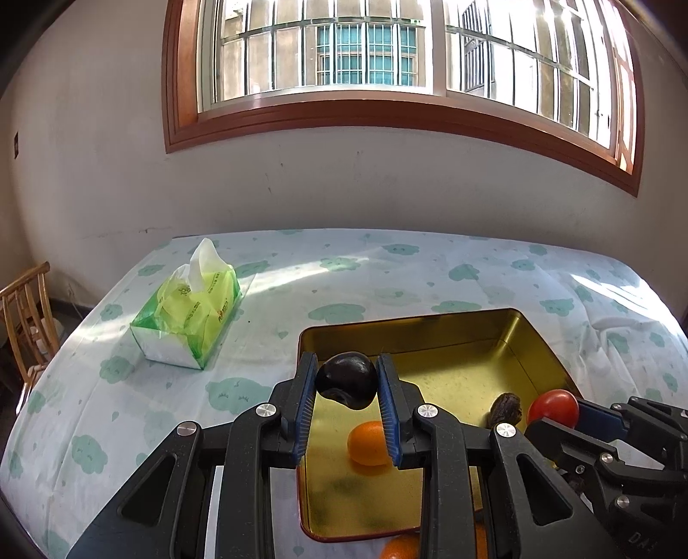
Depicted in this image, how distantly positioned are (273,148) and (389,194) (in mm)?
311

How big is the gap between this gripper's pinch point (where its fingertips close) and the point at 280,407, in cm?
5.2

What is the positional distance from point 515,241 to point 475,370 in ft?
1.389

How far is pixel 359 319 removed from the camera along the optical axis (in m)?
0.316

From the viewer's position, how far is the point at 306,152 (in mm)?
569

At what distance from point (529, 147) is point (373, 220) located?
46.5 centimetres

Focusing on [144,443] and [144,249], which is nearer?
[144,443]

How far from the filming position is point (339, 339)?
24.7 cm

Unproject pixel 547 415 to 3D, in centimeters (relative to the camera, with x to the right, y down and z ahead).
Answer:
(10.1, 6.2, 9.3)

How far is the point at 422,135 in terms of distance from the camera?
516 millimetres

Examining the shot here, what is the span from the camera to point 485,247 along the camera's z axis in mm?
490

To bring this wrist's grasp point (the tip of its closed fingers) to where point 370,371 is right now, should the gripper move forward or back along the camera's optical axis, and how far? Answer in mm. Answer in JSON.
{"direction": "back", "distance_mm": 19}

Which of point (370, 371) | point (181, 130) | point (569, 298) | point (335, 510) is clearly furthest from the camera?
point (181, 130)

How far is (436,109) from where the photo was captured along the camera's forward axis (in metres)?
0.467

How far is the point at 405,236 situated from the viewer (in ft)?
1.696

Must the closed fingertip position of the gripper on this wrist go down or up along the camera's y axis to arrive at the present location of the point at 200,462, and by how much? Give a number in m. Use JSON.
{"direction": "down", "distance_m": 0.018}

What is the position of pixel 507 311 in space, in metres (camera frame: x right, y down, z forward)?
(0.178, 0.022, 0.251)

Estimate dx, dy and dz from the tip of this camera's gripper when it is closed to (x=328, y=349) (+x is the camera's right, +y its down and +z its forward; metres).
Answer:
(-0.016, 0.022, 0.121)

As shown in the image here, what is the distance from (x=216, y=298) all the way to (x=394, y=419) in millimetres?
265

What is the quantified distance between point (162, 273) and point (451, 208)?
66.4 centimetres

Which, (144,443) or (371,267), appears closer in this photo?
(144,443)

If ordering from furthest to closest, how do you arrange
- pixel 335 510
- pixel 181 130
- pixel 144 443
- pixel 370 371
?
pixel 181 130 > pixel 144 443 > pixel 335 510 > pixel 370 371

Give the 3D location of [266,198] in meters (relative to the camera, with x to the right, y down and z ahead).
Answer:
(-0.207, -0.245, 0.642)

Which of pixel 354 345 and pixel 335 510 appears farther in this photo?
pixel 354 345

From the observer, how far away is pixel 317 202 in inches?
25.12

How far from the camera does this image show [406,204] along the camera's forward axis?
24.22 inches

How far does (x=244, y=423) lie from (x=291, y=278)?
1.082ft
